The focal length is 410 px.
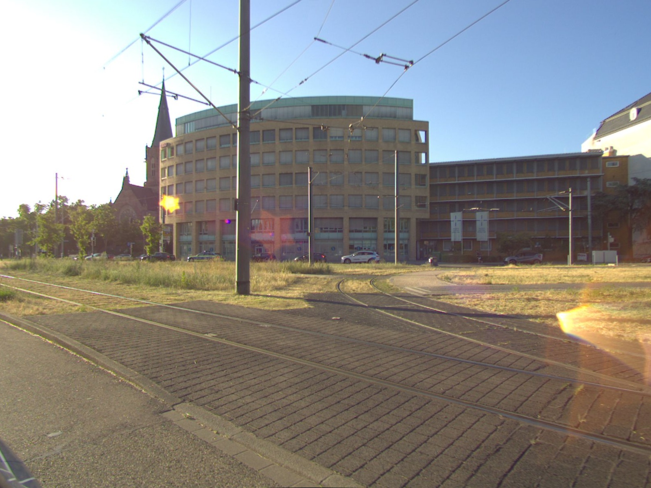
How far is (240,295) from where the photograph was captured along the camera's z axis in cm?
1275

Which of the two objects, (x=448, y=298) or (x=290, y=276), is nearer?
(x=448, y=298)

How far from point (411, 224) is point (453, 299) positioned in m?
54.2

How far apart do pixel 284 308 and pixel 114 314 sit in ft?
13.4

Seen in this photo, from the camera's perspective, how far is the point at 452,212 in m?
70.0

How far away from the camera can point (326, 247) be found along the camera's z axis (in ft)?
212

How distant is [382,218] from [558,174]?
94.6 ft

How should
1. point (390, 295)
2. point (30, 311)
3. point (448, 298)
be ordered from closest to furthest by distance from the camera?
point (30, 311) < point (448, 298) < point (390, 295)

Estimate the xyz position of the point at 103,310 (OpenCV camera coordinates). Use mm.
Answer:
(-5753, 1673, 10423)

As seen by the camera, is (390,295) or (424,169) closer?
(390,295)

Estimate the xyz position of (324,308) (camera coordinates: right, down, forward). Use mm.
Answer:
(-27, 1579, 10192)

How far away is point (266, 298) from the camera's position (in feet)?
41.0

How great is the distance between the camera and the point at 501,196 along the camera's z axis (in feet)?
223

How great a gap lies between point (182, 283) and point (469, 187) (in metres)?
62.3

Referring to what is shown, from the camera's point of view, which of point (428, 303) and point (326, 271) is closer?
point (428, 303)

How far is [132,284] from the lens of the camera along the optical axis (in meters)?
17.8

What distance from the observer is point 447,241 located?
231 ft

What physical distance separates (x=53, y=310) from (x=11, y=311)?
0.97 m

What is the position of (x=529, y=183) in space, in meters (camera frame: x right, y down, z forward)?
(33.05, -9.50, 66.54)

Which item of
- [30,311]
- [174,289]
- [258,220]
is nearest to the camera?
[30,311]

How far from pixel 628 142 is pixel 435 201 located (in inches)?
1154

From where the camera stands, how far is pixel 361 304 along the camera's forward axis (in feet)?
37.7

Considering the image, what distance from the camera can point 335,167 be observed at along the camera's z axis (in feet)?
210
